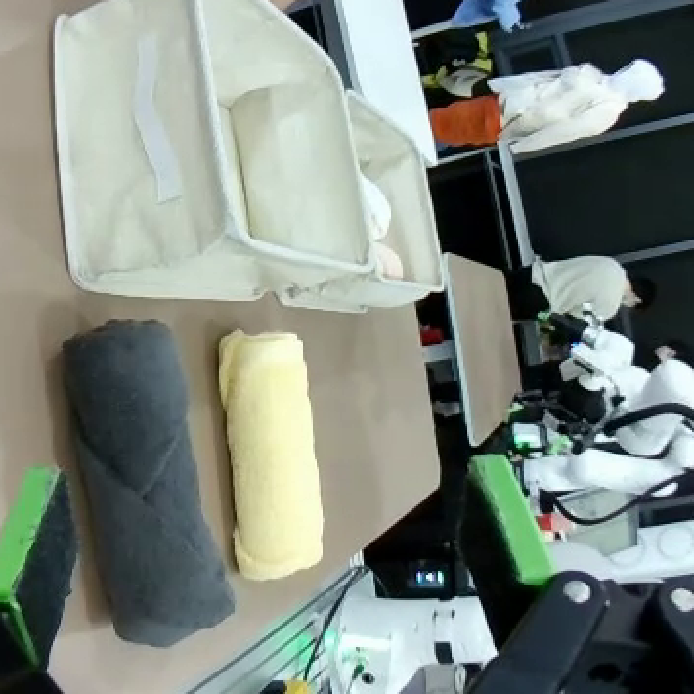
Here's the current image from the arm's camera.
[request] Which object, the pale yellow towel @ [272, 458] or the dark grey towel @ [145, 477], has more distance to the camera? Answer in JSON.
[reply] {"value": "pale yellow towel"}
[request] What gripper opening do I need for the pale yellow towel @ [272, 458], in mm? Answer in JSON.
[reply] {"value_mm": 73}
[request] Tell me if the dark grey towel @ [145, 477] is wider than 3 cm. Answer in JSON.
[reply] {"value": true}
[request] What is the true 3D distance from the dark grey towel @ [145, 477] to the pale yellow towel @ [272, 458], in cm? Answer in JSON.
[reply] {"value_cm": 18.4}
